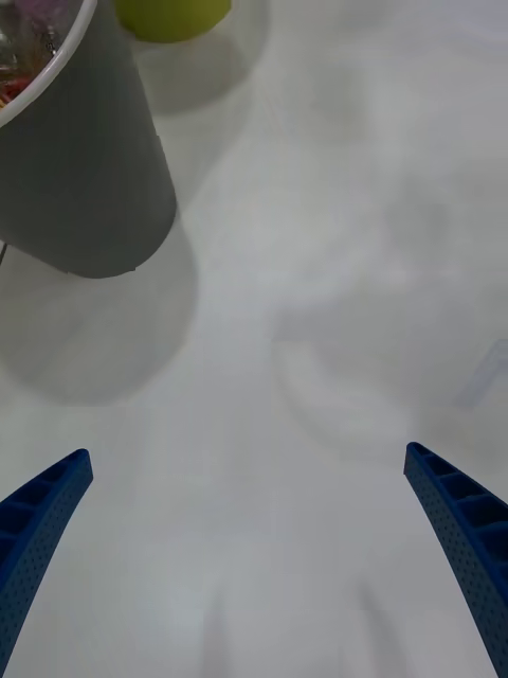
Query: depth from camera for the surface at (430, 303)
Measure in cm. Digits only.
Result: 38.5
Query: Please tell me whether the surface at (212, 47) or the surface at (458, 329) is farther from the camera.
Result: surface at (212, 47)
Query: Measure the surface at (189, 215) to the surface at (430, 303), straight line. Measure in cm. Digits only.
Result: 25.1
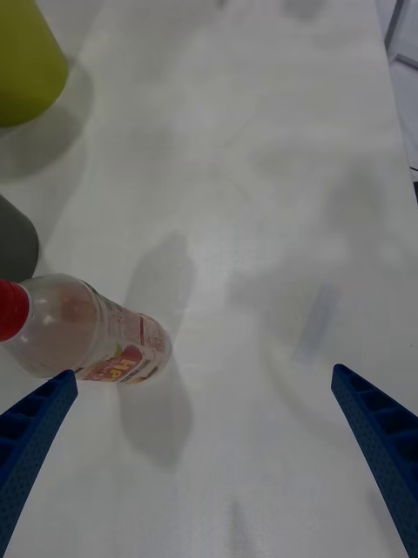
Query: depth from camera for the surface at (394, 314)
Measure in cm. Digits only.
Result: 31.7
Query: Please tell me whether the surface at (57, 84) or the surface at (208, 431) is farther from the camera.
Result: surface at (57, 84)
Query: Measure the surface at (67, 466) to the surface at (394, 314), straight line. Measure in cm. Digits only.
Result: 34.8
